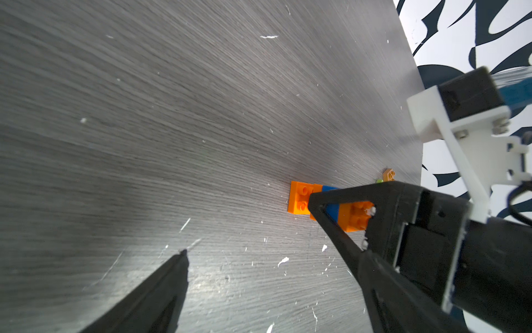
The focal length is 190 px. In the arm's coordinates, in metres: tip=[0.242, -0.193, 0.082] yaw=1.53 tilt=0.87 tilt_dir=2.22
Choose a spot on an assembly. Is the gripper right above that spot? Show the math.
Assembly: at (301, 199)
Where the gripper would land: (209, 233)
Offset right in the picture ≈ 0.097 m
Offset up in the picture ≈ 0.016 m
Picture right, in the arm's axes = (cos(yaw), sin(yaw)) = (cos(1.53), sin(1.53)) = (0.041, 0.999)
Picture up, in the arm's axes = (-sin(yaw), cos(yaw)) = (-0.999, 0.041)
Move = offset right × picture right + offset up × picture up = 0.097 × (0.041, 0.999) + 0.016 × (-0.999, 0.041) = (-0.012, 0.098) m
Target = tip + move = (0.242, -0.193) + (-0.012, 0.098) = (0.230, -0.095) m
Length of the move = √((-0.012)² + 0.098²) = 0.099 m
Lined up (within 0.02 m)? 0.099 ≥ 0.02, so no
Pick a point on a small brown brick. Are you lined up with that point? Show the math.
Small brown brick: at (389, 174)
Where the gripper would land: (209, 233)
Offset right in the picture ≈ 0.385 m
Offset up in the picture ≈ 0.035 m
Picture right, in the arm's axes = (cos(yaw), sin(yaw)) = (cos(1.53), sin(1.53)) = (0.041, 0.999)
Picture up, in the arm's axes = (-sin(yaw), cos(yaw)) = (-0.999, 0.041)
Move = offset right × picture right + offset up × picture up = 0.385 × (0.041, 0.999) + 0.035 × (-0.999, 0.041) = (-0.019, 0.386) m
Target = tip + move = (0.242, -0.193) + (-0.019, 0.386) = (0.223, 0.193) m
Length of the move = √((-0.019)² + 0.386²) = 0.386 m
Lined up (within 0.02 m)? 0.386 ≥ 0.02, so no
